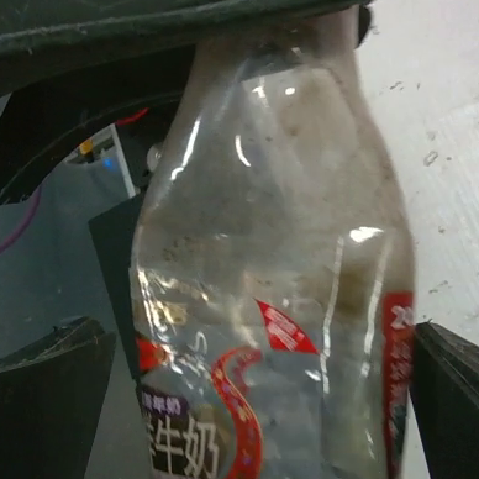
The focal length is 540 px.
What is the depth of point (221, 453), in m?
0.106
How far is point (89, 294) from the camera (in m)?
0.447
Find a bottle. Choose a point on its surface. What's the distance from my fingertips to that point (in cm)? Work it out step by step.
Where the fingertips would meet: at (255, 330), depth: about 14.9 cm
Bottle: at (275, 264), depth: about 10.4 cm
Ahead = object depth - fingertip depth = 10.4 - 14.9 = -4.5 cm
Right of the fingertips: about 0.5 cm
Down from the fingertips: about -1.8 cm
Distance = sqrt(ahead^2 + right^2 + down^2) = sqrt((-4.5)^2 + 0.5^2 + (-1.8)^2) = 4.9 cm
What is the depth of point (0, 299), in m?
0.481
